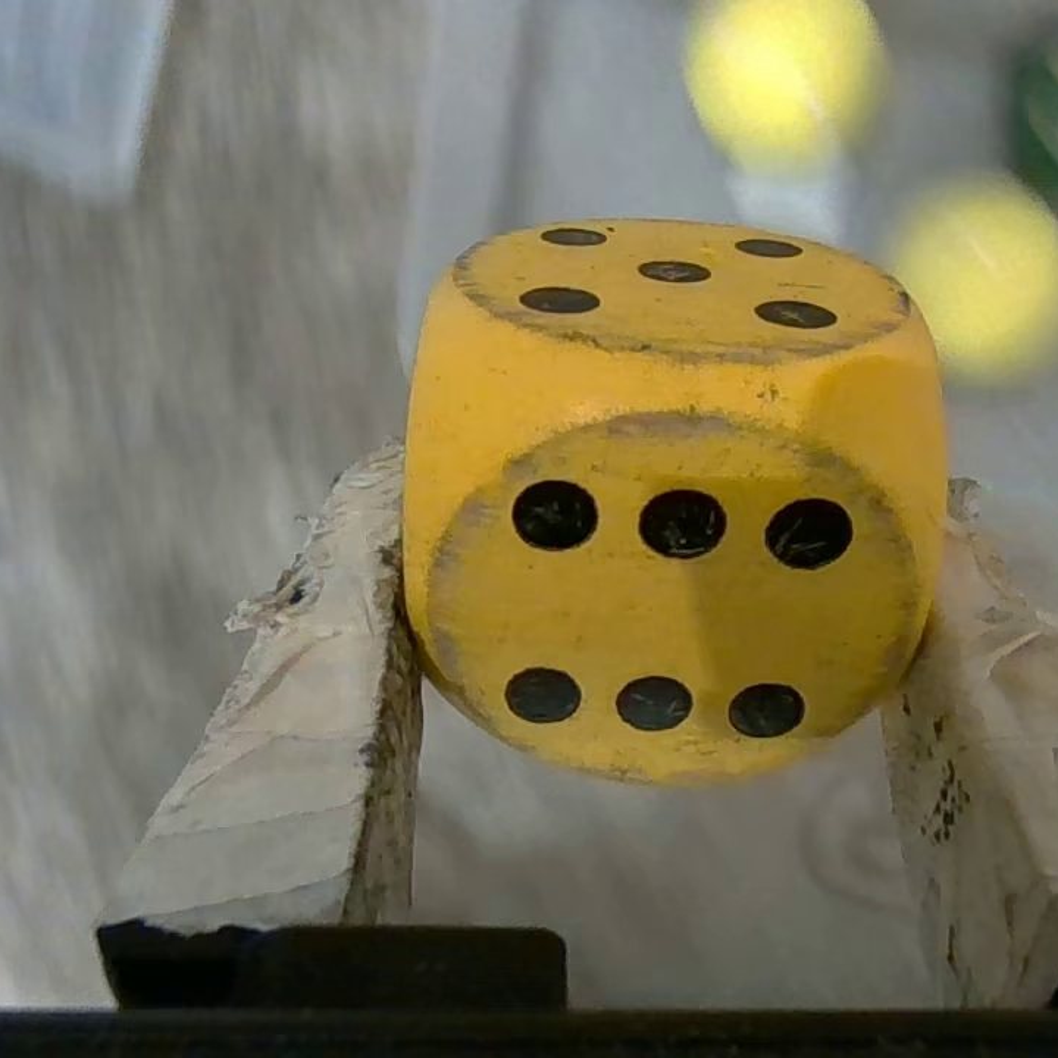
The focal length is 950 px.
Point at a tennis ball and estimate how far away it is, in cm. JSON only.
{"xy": [783, 56], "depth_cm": 32.7}
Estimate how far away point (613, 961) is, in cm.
56.0
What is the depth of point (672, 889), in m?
0.533
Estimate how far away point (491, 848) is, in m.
0.551
